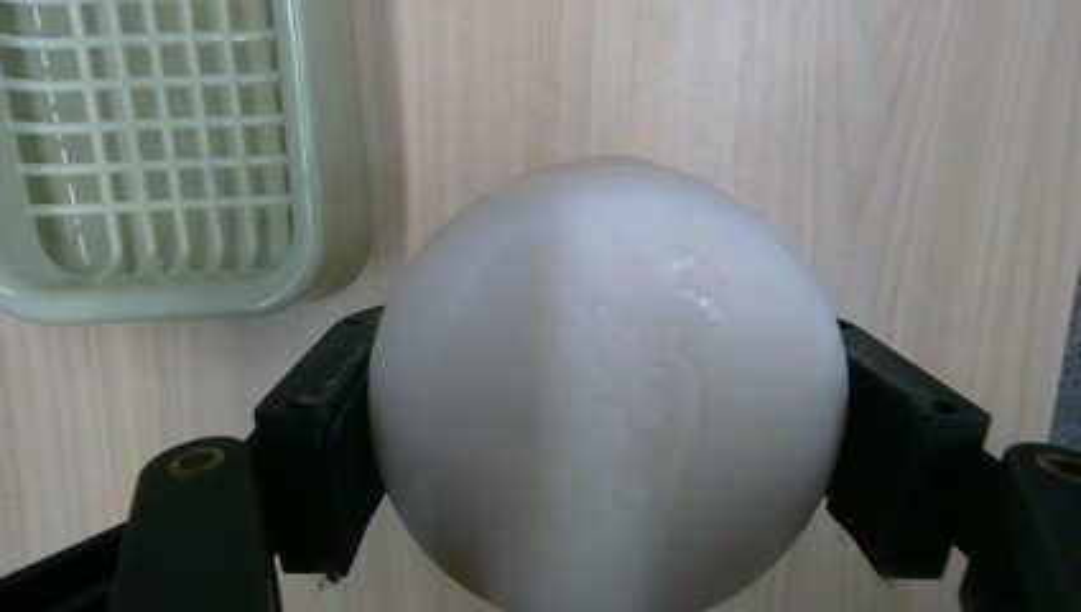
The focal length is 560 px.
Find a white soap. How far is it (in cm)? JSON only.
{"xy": [610, 376], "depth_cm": 6.5}
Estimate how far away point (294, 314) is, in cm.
16.0
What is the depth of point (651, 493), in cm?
6.9
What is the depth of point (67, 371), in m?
0.161
